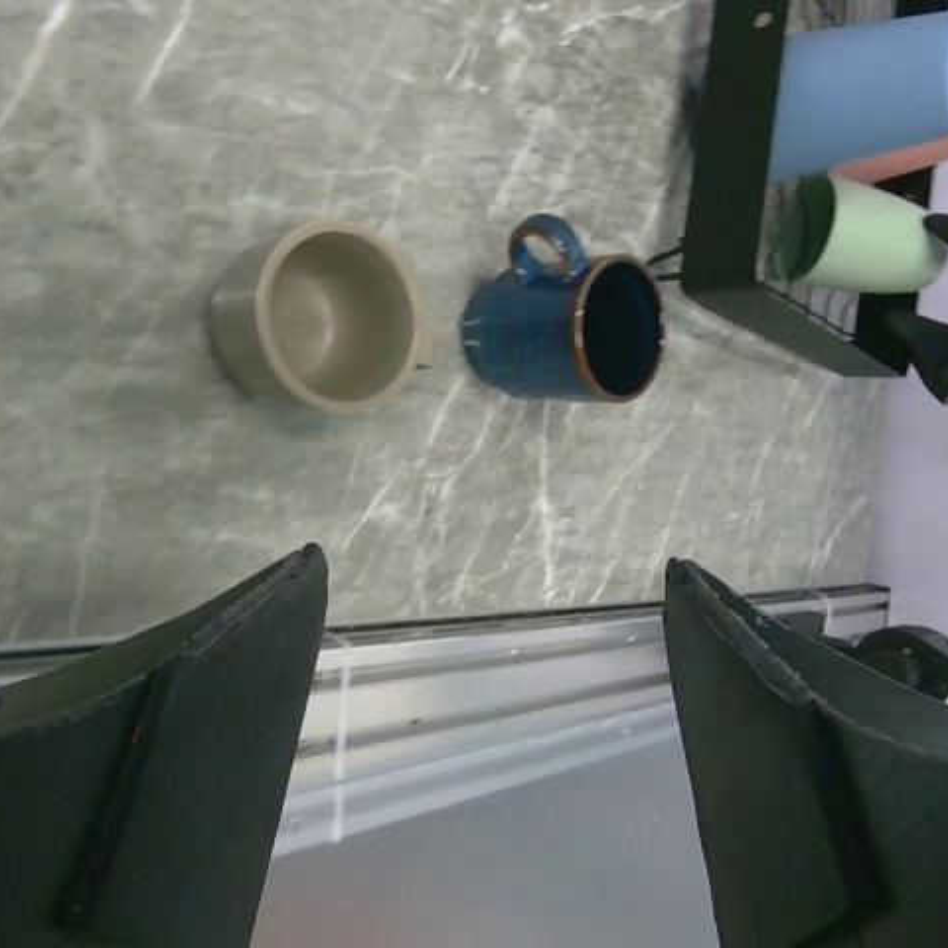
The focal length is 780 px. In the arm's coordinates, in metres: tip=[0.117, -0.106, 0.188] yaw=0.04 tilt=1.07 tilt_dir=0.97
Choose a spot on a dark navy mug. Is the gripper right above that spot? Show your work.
Dark navy mug: at (569, 330)
Where the gripper would land: (130, 487)
Offset right in the picture ≈ 0.145 m
Offset up in the picture ≈ 0.060 m
Picture right, in the arm's axes = (cos(yaw), sin(yaw)) = (cos(0.04), sin(0.04)) = (0.999, 0.040)
Picture up, in the arm's axes = (-sin(yaw), cos(yaw)) = (-0.040, 0.999)
Move = offset right × picture right + offset up × picture up = 0.145 × (0.999, 0.040) + 0.060 × (-0.040, 0.999) = (0.142, 0.066) m
New position = tip + move = (0.117, -0.106) + (0.142, 0.066) = (0.259, -0.040) m
Length of the move = √(0.142² + 0.066²) = 0.157 m
Lined up (within 0.02 m)? 0.157 ≥ 0.02, so no
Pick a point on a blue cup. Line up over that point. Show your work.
Blue cup: at (868, 89)
Where the gripper would land: (130, 487)
Offset right in the picture ≈ 0.335 m
Offset up in the picture ≈ 0.201 m
Picture right, in the arm's axes = (cos(yaw), sin(yaw)) = (cos(0.04), sin(0.04)) = (0.999, 0.040)
Picture up, in the arm's axes = (-sin(yaw), cos(yaw)) = (-0.040, 0.999)
Move = offset right × picture right + offset up × picture up = 0.335 × (0.999, 0.040) + 0.201 × (-0.040, 0.999) = (0.327, 0.214) m
New position = tip + move = (0.117, -0.106) + (0.327, 0.214) = (0.444, 0.108) m
Length of the move = √(0.327² + 0.214²) = 0.391 m
Lined up before the move (within 0.02 m)? 0.391 ≥ 0.02, so no
